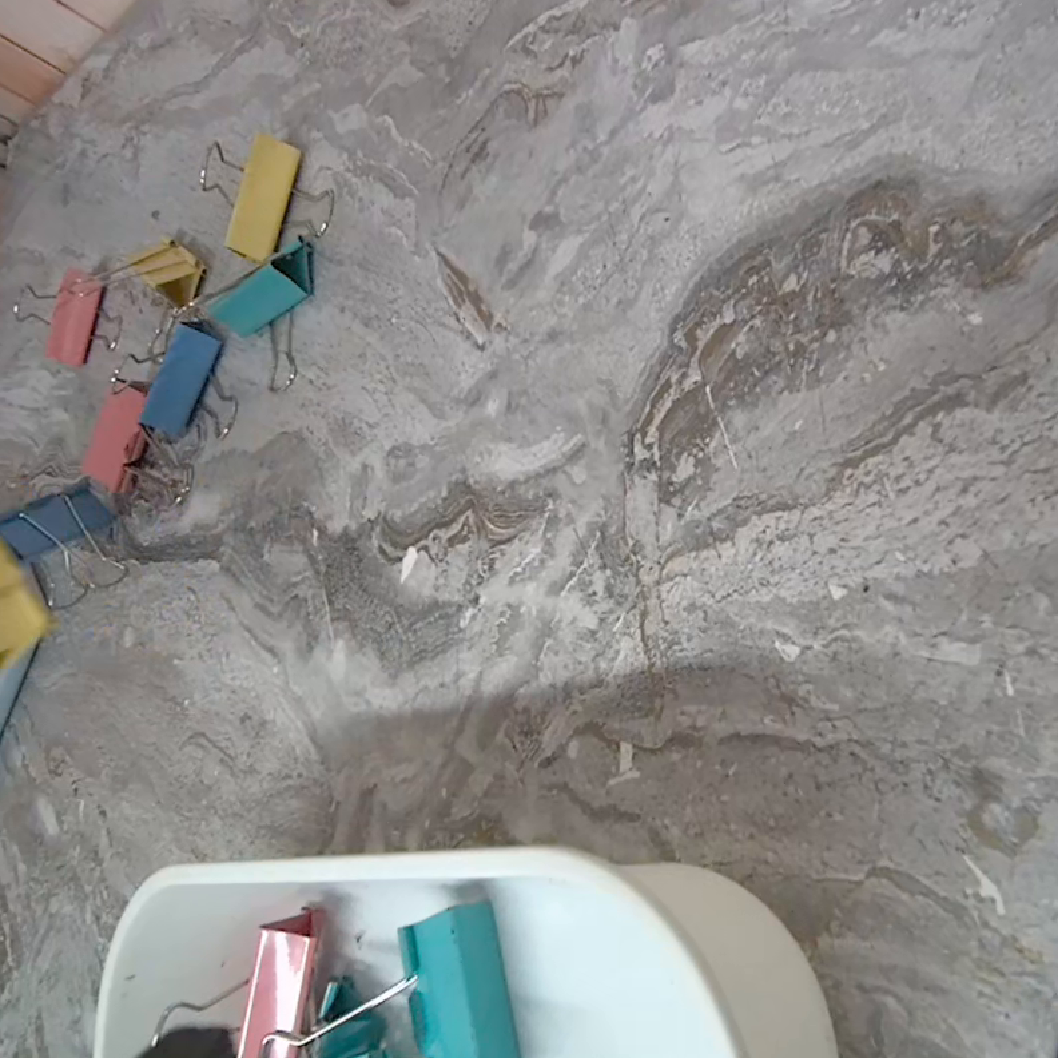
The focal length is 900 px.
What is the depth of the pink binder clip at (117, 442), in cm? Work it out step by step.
Real size: about 5.3 cm
Edge pixels: (102, 487), (136, 387)
Apparent size = sqrt((136 - 102)^2 + (487 - 387)^2) = 106 px
Depth = focal length * real size / apparent size = 900 * 5.3 / 106 = 45.0 cm
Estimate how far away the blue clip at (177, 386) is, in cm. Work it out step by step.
Real size: about 5.4 cm
Edge pixels: (159, 433), (201, 329)
Apparent size = sqrt((201 - 159)^2 + (433 - 329)^2) = 112 px
Depth = focal length * real size / apparent size = 900 * 5.4 / 112 = 43.4 cm
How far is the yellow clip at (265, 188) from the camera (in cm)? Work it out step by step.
Real size: about 5.5 cm
Edge pixels: (244, 258), (280, 140)
Apparent size = sqrt((280 - 244)^2 + (258 - 140)^2) = 123 px
Depth = focal length * real size / apparent size = 900 * 5.5 / 123 = 40.2 cm
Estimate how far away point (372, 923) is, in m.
0.32
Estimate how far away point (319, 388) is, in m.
0.39
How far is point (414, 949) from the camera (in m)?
0.27
